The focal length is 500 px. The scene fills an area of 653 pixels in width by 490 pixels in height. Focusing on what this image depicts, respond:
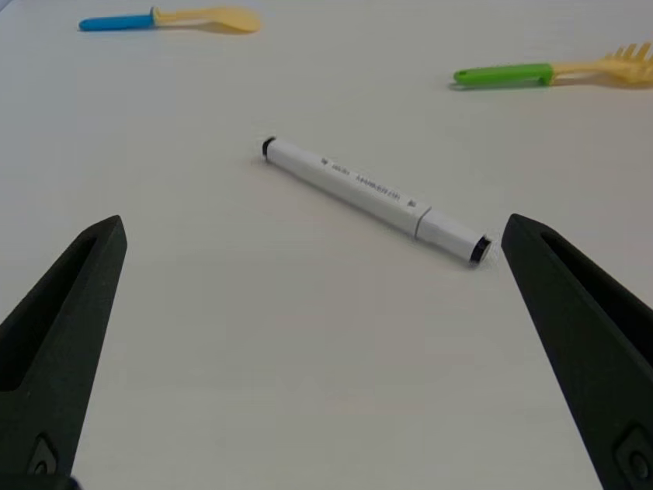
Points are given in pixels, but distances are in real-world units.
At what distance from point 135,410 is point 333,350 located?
9.0cm

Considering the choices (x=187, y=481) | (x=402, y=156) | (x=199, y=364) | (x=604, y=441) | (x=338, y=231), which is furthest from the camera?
(x=402, y=156)

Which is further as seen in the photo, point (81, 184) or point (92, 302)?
point (81, 184)

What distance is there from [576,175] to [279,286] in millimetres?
211

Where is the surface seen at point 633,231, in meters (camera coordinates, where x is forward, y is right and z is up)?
(0.299, 0.174, 0.008)

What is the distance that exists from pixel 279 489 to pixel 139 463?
5.6 centimetres

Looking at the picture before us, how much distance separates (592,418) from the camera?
91 millimetres

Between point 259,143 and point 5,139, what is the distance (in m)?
0.186

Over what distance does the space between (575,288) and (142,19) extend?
0.508m

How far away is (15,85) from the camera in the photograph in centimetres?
40.3

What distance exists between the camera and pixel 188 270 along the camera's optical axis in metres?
0.261

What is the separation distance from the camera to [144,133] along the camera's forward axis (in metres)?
0.356

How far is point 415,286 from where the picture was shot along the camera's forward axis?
26.2 centimetres

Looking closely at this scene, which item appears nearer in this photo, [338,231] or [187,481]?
[187,481]

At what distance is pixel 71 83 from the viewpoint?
40.8 cm

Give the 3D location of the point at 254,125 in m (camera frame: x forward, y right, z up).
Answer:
(0.367, -0.054, 0.088)

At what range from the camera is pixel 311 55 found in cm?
45.6

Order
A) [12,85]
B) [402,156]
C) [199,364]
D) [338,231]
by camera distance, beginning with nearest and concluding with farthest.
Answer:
1. [199,364]
2. [338,231]
3. [402,156]
4. [12,85]

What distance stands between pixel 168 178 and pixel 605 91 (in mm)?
349

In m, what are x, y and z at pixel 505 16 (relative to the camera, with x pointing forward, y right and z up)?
(0.533, 0.181, 0.234)

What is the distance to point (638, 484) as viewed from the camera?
7.9cm

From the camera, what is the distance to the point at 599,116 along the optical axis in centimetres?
39.2

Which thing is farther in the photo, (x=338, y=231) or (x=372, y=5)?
(x=372, y=5)
